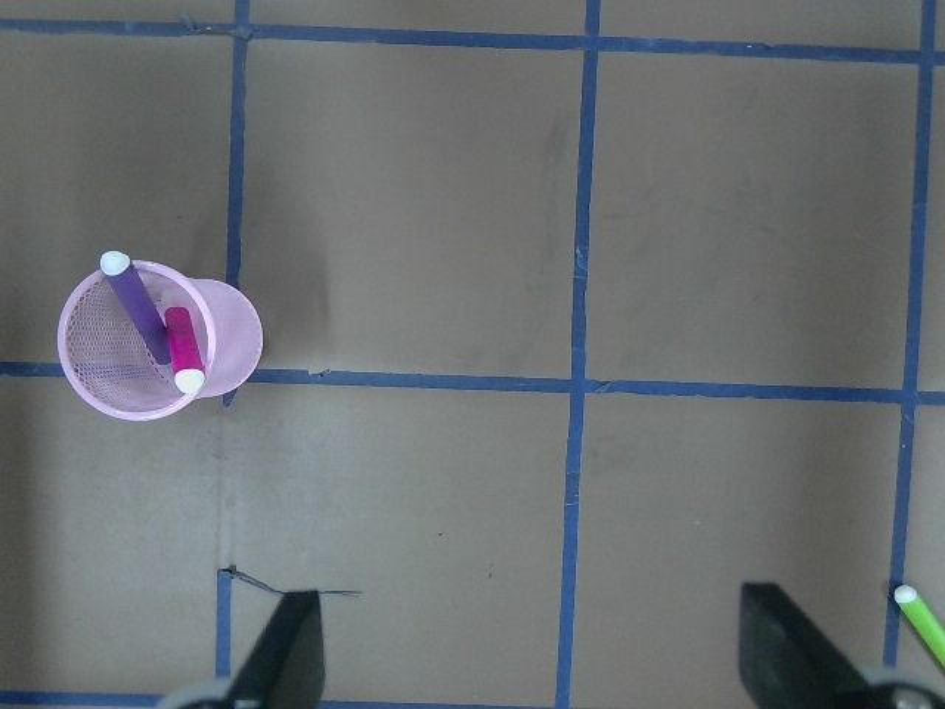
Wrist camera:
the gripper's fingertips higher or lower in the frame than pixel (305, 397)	lower
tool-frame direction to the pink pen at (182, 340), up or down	up
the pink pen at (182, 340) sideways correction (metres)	left: 0.179
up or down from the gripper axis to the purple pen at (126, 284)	up
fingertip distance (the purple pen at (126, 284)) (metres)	0.292
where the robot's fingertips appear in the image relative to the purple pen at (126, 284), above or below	below
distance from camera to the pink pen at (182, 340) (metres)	0.390
